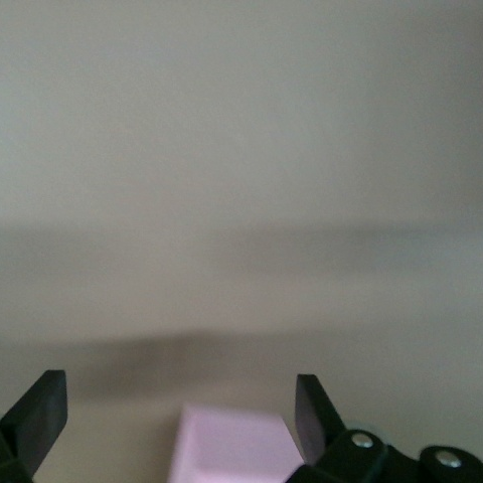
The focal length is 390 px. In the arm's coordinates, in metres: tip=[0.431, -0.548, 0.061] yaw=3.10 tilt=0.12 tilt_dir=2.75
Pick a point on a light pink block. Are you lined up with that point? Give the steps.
Light pink block: at (224, 445)
Spot straight below the gripper: (175, 335)
Error right in the picture ≈ 0.023 m
Error up in the picture ≈ -0.049 m
Picture right, in the arm's axes = (cos(yaw), sin(yaw)) = (cos(3.10), sin(3.10)) = (-0.999, 0.042)
Picture up, in the arm's axes = (-sin(yaw), cos(yaw)) = (-0.042, -0.999)
Move = error right × picture right + error up × picture up = 0.023 × (-0.999, 0.042) + (-0.049) × (-0.042, -0.999) = (-0.021, 0.050) m
Target = tip + move = (0.431, -0.548) + (-0.021, 0.050) = (0.410, -0.498) m
Distance to move = √((-0.021)² + 0.050²) = 0.054 m
Lined up (within 0.02 m)? 0.054 ≥ 0.02, so no
